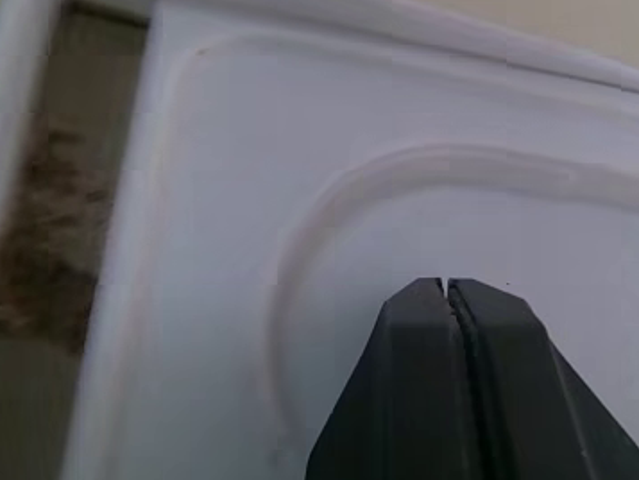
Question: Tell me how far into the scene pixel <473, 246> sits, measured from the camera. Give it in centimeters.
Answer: 10.9

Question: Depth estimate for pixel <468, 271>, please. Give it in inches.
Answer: 4.2

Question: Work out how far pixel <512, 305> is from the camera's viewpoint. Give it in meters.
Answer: 0.083

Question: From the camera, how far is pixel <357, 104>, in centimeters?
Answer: 11.0

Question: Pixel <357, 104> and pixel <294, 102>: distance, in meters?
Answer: 0.010

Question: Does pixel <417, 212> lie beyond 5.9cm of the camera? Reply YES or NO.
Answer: YES

